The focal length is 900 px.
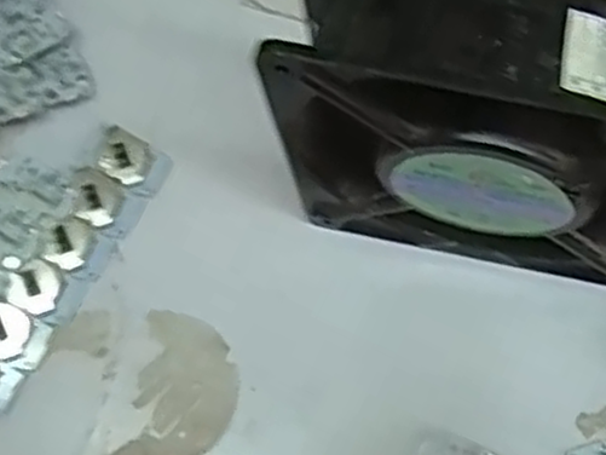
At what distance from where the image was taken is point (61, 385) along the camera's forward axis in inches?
12.56

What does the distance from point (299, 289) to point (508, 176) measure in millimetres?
100

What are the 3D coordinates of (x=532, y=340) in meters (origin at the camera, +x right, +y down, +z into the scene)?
(0.078, 0.038, 0.296)

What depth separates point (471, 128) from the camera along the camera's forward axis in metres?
0.235

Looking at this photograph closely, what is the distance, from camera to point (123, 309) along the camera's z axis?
1.062 feet

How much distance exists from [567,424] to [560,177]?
0.097 m

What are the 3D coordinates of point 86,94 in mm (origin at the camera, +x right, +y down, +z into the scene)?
(-79, -49, 352)

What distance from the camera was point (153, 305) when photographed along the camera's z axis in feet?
1.058

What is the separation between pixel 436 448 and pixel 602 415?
0.188ft

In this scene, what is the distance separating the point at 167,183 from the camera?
338mm

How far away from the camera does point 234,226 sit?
0.329 m

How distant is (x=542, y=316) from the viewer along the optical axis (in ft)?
0.977

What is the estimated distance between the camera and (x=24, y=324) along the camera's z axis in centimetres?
32.0

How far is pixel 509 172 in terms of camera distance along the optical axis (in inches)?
9.57

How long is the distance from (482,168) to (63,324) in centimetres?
16.0

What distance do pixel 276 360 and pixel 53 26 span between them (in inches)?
6.04

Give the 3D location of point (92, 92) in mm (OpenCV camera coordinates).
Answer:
(-77, -50, 353)
